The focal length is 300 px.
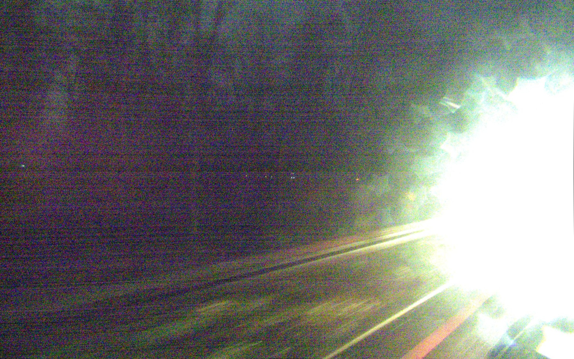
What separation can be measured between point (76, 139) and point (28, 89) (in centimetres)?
114

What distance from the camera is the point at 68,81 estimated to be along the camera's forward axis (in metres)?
4.64

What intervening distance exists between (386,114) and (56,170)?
2349cm

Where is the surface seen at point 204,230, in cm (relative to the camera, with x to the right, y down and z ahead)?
(-597, 401, 2259)

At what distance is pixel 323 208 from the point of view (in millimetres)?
10167

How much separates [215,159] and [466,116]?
173 ft

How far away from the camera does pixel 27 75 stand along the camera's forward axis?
4.38 m

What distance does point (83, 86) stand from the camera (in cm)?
468

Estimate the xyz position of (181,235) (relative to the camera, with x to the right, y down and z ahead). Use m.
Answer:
(-9.17, 5.15, 26.62)

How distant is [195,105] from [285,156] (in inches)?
139

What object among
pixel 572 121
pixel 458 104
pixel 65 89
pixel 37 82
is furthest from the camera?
pixel 572 121

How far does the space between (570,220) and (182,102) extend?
13.8 meters

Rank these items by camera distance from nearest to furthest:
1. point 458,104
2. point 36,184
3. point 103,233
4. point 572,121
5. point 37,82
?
point 37,82 < point 36,184 < point 103,233 < point 458,104 < point 572,121

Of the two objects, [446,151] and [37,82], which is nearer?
[37,82]

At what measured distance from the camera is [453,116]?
25483mm

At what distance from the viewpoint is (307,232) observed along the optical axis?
99.4ft

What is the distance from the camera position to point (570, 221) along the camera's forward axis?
407 inches

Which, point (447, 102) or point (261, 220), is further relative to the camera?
point (447, 102)

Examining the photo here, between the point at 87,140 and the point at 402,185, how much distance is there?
14.2 metres

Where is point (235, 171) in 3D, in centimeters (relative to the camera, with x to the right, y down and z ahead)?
(-122, -10, 768)

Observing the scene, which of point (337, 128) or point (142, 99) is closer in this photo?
point (142, 99)

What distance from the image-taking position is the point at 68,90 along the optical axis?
494cm

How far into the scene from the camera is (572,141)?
65771mm
